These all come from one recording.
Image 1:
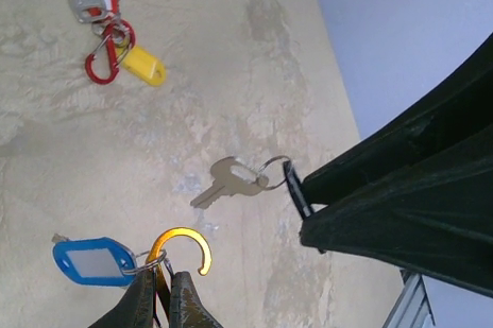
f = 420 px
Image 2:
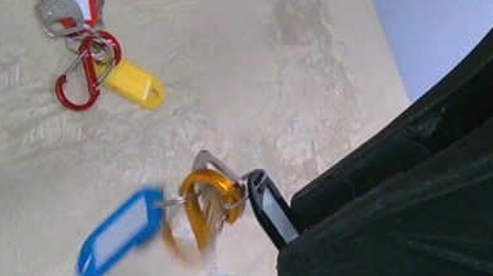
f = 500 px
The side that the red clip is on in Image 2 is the left.
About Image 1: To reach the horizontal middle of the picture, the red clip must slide right.
